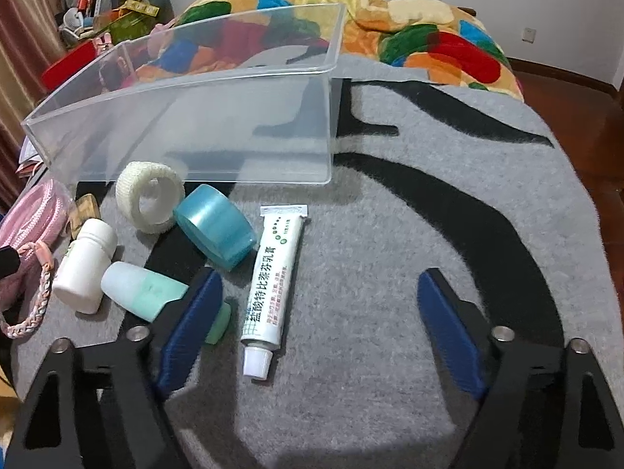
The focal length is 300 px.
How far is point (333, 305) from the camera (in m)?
0.119
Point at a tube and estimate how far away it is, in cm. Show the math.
Location: (273, 276)
Edges: (250, 287), (289, 294)
Apparent size = sqrt((289 - 250)**2 + (294 - 287)**2) = 40 px
True size ~ 1.6 cm
Distance = focal length * true size / apparent size = 300 * 1.6 / 40 = 12.0 cm
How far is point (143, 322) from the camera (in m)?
0.116
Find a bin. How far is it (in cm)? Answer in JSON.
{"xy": [189, 127], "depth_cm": 14.8}
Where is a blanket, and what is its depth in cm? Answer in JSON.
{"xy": [420, 223], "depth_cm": 14.3}
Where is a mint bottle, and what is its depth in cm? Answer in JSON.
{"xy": [146, 293], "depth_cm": 11.4}
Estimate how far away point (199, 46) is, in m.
0.254
